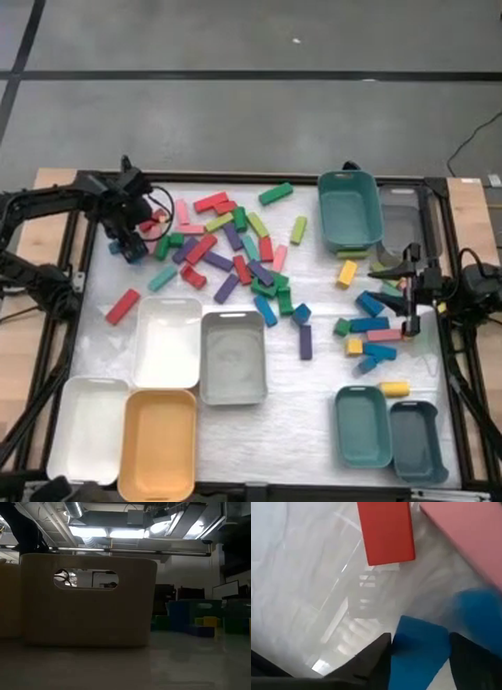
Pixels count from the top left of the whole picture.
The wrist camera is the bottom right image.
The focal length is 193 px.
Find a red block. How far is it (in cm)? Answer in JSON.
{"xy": [386, 531], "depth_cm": 9.0}
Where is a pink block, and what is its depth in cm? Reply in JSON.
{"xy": [490, 552], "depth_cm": 8.7}
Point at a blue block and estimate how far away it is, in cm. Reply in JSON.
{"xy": [416, 657], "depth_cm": 10.0}
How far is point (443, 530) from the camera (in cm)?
8.8
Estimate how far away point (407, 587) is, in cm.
11.2
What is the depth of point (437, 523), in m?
0.087
